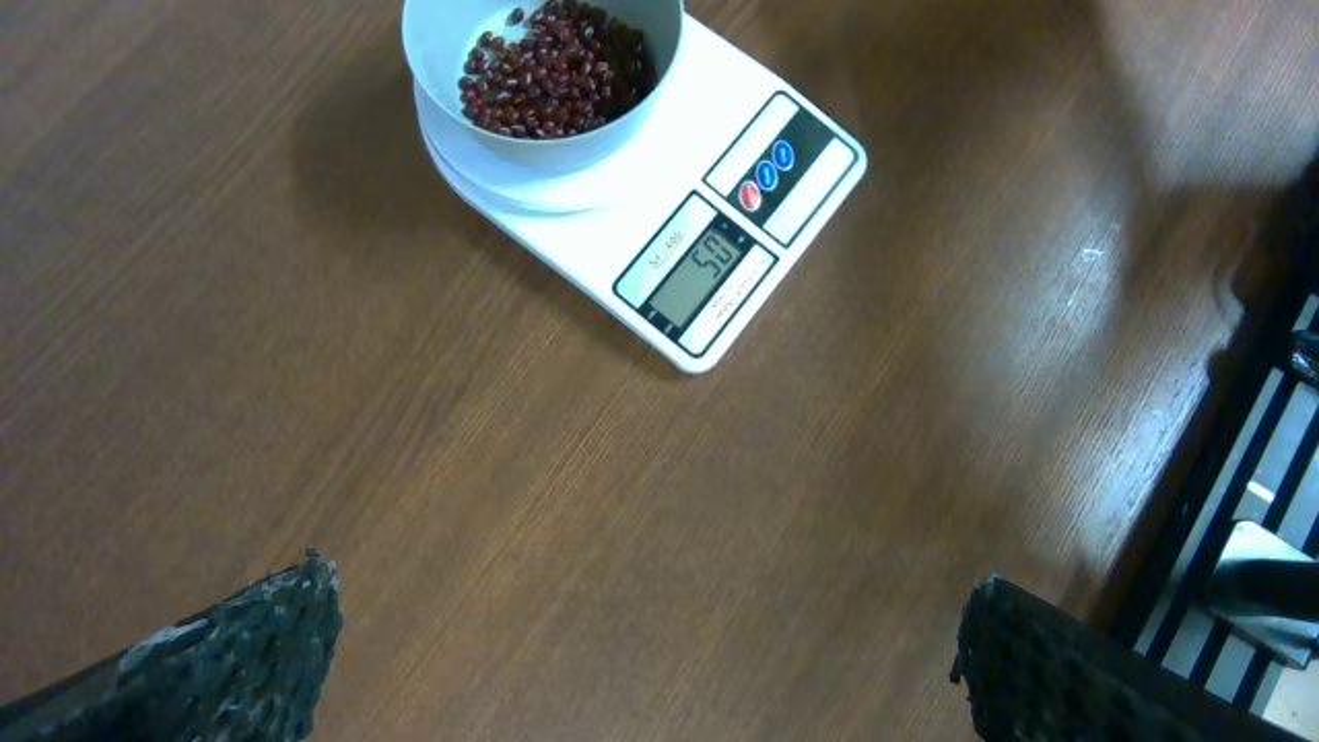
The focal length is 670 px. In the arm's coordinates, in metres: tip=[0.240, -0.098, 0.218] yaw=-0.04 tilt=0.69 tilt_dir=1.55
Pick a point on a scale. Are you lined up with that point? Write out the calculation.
Scale: at (674, 227)
Where the gripper would land if lowered straight down: (663, 553)
Error right in the image ≈ 0.005 m
Error up in the image ≈ 0.157 m
Image right, in the arm's axes = (cos(yaw), sin(yaw)) = (cos(-0.04), sin(-0.04)) = (0.999, -0.040)
Image up, in the arm's axes = (-sin(yaw), cos(yaw)) = (0.040, 0.999)
Move = error right × image right + error up × image up = 0.005 × (0.999, -0.040) + 0.157 × (0.040, 0.999) = (0.011, 0.157) m
Goal = tip + move = (0.240, -0.098) + (0.011, 0.157) = (0.251, 0.059) m
Distance to move = √(0.011² + 0.157²) = 0.157 m
Lined up (within 0.02 m)? 0.157 ≥ 0.02, so no
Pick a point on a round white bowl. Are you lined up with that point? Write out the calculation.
Round white bowl: at (427, 42)
Where the gripper would land if lowered straight down: (663, 553)
Error right in the image ≈ -0.106 m
Error up in the image ≈ 0.220 m
Image right, in the arm's axes = (cos(yaw), sin(yaw)) = (cos(-0.04), sin(-0.04)) = (0.999, -0.040)
Image up, in the arm's axes = (-sin(yaw), cos(yaw)) = (0.040, 0.999)
Move = error right × image right + error up × image up = -0.106 × (0.999, -0.040) + 0.220 × (0.040, 0.999) = (-0.097, 0.224) m
Goal = tip + move = (0.240, -0.098) + (-0.097, 0.224) = (0.143, 0.126) m
Distance to move = √((-0.097)² + 0.224²) = 0.244 m
Lined up (within 0.02 m)? 0.244 ≥ 0.02, so no
